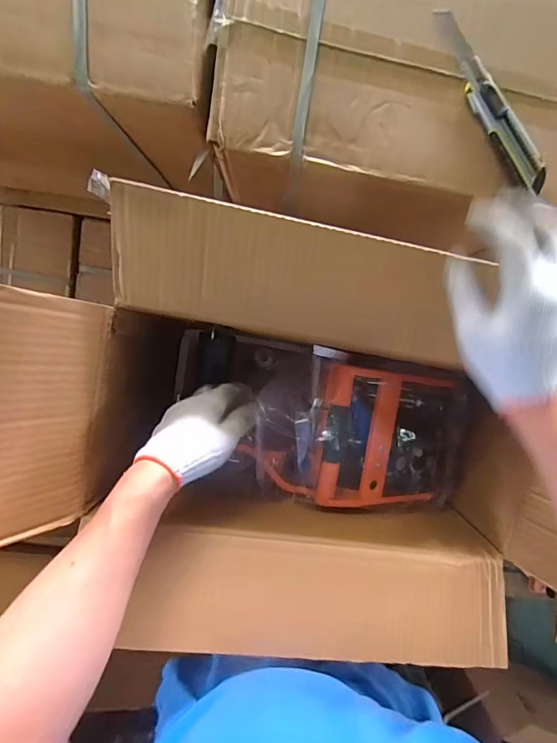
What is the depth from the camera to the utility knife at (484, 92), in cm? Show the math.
Edges: (439, 10), (538, 195)
True size across the view ≈ 23.2 cm
Apparent size = √((538 − 439)² + (195 − 10)²) = 210 px
Focal length ≈ 410 px
Depth = focal length × true size ÷ apparent size = 410 × 23.2 ÷ 210 = 45.3 cm
